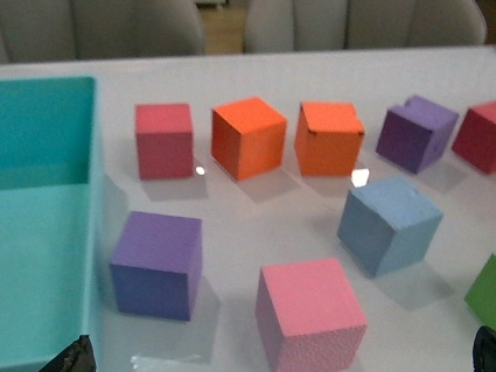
The Euclidean distance from the gripper fingertips to the block @ (311, 315) is twenty-one centimetres.
